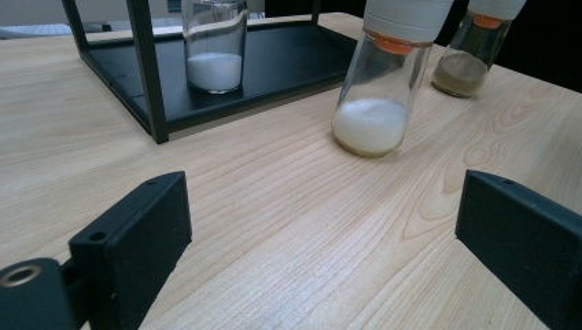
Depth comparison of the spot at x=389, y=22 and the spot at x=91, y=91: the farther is the spot at x=91, y=91.
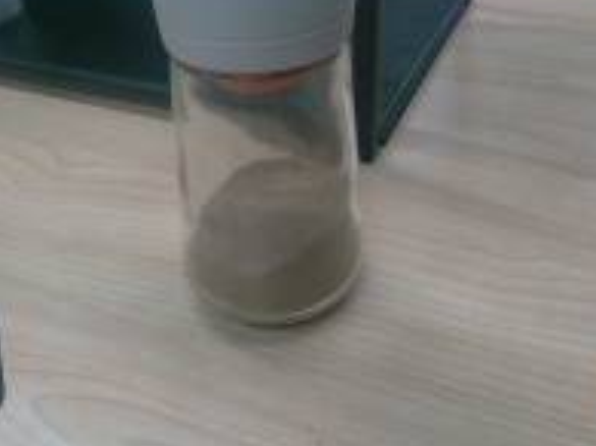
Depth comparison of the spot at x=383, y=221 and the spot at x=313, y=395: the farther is the spot at x=383, y=221.
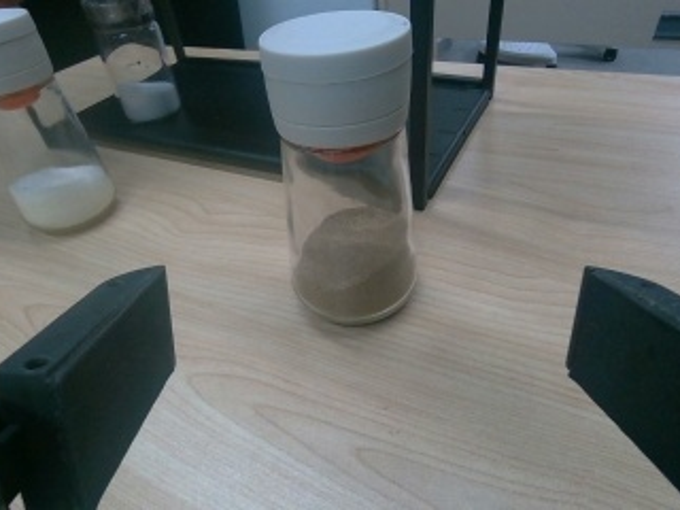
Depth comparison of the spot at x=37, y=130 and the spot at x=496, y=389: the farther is the spot at x=37, y=130.
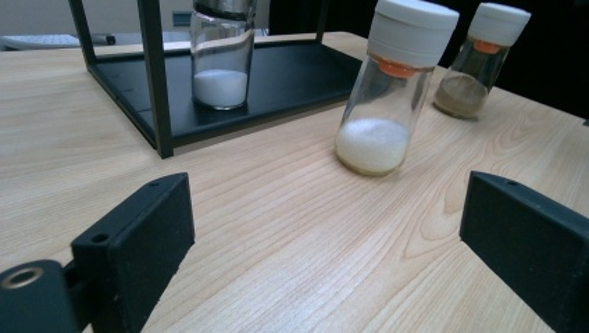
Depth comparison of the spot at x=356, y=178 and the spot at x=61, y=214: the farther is the spot at x=356, y=178.
